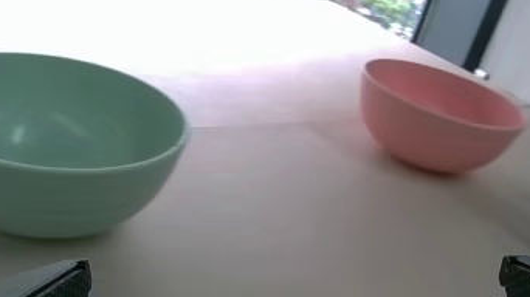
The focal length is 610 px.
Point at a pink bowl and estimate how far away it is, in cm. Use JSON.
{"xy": [439, 121], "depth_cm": 42.4}
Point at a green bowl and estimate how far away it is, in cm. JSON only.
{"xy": [47, 146], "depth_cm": 32.5}
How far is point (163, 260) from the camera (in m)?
0.29
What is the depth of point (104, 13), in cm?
61.5
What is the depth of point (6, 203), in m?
0.25
